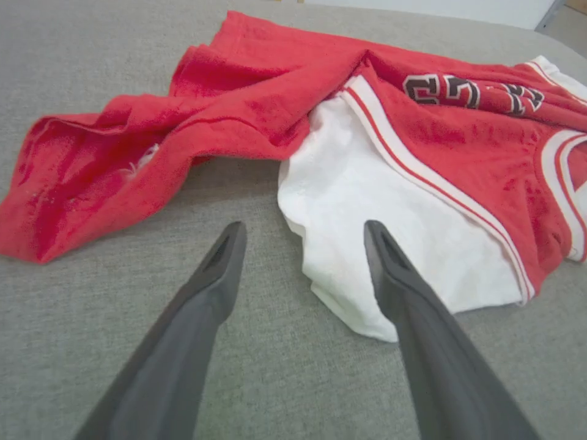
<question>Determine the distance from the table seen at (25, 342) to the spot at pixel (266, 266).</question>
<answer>Roughly 10 centimetres</answer>
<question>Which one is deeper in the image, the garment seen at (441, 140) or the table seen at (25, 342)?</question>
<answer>The garment</answer>
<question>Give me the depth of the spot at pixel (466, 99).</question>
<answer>Roughly 20 centimetres</answer>
